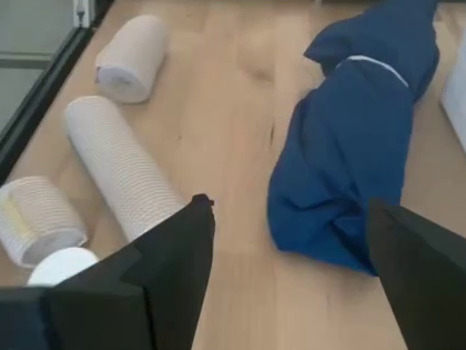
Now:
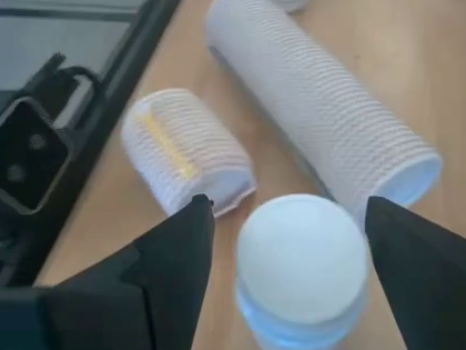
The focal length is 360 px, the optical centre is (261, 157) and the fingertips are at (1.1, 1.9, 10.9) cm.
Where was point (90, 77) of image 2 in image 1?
out of view
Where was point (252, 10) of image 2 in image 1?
[92, 116]
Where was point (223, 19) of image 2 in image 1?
[73, 121]
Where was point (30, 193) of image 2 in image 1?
out of view
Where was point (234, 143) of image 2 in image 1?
[69, 212]
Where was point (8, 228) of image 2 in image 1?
out of view
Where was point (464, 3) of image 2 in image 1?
[263, 90]
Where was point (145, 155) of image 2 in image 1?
[2, 226]
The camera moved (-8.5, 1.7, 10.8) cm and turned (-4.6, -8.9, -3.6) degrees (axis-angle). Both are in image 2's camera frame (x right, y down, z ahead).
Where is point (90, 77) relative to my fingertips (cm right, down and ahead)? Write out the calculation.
In image 1: out of view, so can't triangulate
Depth by eye ≈ 22.7 cm
Right of the camera = (x − centre x) × depth ÷ focal length = (90 − 261) × 22.7 ÷ 360 = -10.8 cm
Down from the camera = (y − centre y) × depth ÷ focal length = (77 − 157) × 22.7 ÷ 360 = -5.0 cm
From the fingertips = (right, down, depth) − fingertips = (-10.8, -5.0, 22.7) − (1.1, 1.9, 10.9) = (-11.9, -6.9, 11.8) cm
Between the fingers? no
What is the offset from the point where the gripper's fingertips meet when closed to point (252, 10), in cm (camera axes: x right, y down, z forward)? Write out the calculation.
In image 1: (92, 116)
Lens distortion: small
Without the rotation = (92, 116) rotated by (4.6, 8.9, 3.6) degrees = (158, 81)
Shift in x = 158 − 252 = -94 px
Pixels from centre = 158 − 261 = -103 px
Depth = (focal length × move right − pixels from centre × move ahead) ÷ shift = (360 × (-8.5) − (-103) × 10.8) ÷ (-94) = (-3060 − (-1112.4)) ÷ (-94) = -1947.6 ÷ (-94) = 20.7 cm
Right of the camera = (x − centre x) × depth ÷ focal length = (252 − 261) × 20.7 ÷ 360 = -0.5 cm
Down from the camera = (y − centre y) × depth ÷ focal length = (10 − 157) × 20.7 ÷ 360 = -8.5 cm
From the fingertips = (right, down, depth) − fingertips = (-0.5, -8.5, 20.7) − (1.1, 1.9, 10.9) = (-1.6, -10.4, 9.8) cm
Between the fingers? no
